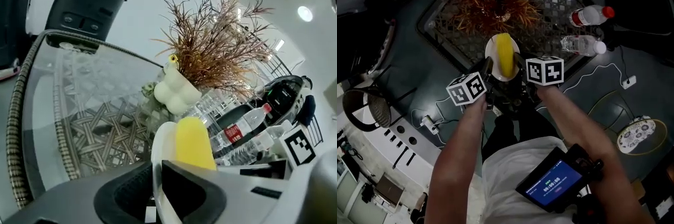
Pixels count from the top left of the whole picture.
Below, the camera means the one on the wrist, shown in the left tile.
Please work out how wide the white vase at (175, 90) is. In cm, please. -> It's about 8.5 centimeters across.
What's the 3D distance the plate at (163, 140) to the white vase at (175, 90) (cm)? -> Approximately 11.6 centimeters.
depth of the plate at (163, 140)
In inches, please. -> Roughly 5.0 inches.
